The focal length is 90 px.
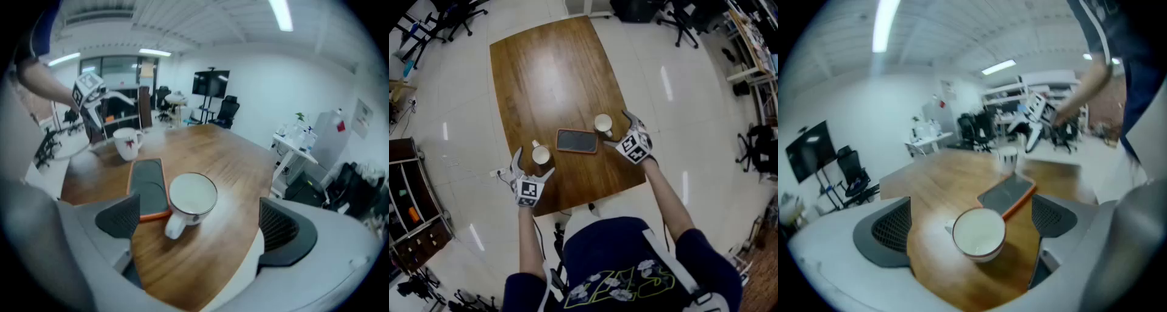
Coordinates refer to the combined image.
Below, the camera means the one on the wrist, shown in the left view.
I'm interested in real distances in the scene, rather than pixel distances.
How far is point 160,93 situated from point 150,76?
212.4 cm

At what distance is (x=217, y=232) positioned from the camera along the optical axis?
0.514 ft

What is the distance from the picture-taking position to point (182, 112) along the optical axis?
3.316 metres

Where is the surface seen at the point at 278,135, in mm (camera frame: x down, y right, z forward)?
(-255, 1191, 1044)

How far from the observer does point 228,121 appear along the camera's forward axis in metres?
2.270

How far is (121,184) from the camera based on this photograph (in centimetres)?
21.1

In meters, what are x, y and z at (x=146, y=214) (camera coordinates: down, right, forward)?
(0.122, -0.098, 0.153)

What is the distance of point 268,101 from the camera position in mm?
1556

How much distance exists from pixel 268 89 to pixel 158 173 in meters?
2.576

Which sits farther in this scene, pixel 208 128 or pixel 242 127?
pixel 242 127

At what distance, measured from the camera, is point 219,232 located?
15.8 cm

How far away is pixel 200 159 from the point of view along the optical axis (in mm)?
367

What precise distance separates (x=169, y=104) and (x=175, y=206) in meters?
3.473

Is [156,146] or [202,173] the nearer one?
[202,173]

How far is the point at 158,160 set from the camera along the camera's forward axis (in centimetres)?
29.5

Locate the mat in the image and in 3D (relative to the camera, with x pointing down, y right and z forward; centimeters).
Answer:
(150, 186), at (8.2, -11.4, 20.8)

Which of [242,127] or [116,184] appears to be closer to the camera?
[116,184]

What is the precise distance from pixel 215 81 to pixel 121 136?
2.730m
